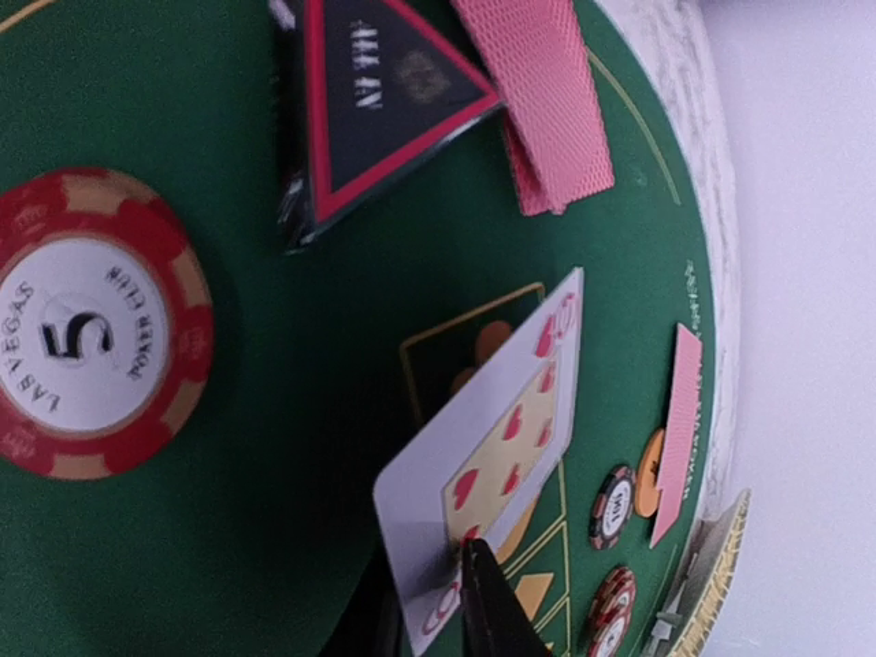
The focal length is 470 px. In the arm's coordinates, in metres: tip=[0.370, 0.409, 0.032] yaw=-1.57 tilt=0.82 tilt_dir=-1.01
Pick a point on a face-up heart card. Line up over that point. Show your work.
Face-up heart card: at (493, 457)
Where the gripper would land: (431, 563)
Gap right in the image ≈ 0.013 m
Gap up in the image ≈ 0.023 m
Image right, in the arm's axes = (cos(yaw), sin(yaw)) = (cos(-1.57), sin(-1.57)) = (0.001, -1.000)
Image up, in the arm's axes = (-sin(yaw), cos(yaw)) = (1.000, 0.001)
Move = gap right * image right + gap up * image up = 0.013 * (0.001, -1.000) + 0.023 * (1.000, 0.001) = (0.023, -0.013) m
New position = tip + move = (0.370, 0.409) + (0.023, -0.013) = (0.393, 0.396) m
Distance to move = sqrt(0.023^2 + (-0.013)^2) = 0.026 m
Lined up before moving (within 0.02 m)? 0.026 >= 0.02, so no
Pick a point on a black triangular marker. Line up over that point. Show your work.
Black triangular marker: at (383, 95)
Where the gripper would land: (431, 563)
Gap right in the image ≈ -0.009 m
Gap up in the image ≈ 0.097 m
Image right, in the arm's axes = (cos(yaw), sin(yaw)) = (cos(-1.57), sin(-1.57)) = (0.001, -1.000)
Image up, in the arm's axes = (-sin(yaw), cos(yaw)) = (1.000, 0.001)
Move = gap right * image right + gap up * image up = -0.009 * (0.001, -1.000) + 0.097 * (1.000, 0.001) = (0.097, 0.009) m
New position = tip + move = (0.370, 0.409) + (0.097, 0.009) = (0.467, 0.418) m
Distance to move = sqrt(0.097^2 + 0.009^2) = 0.097 m
Lined up before moving (within 0.02 m)? 0.097 >= 0.02, so no
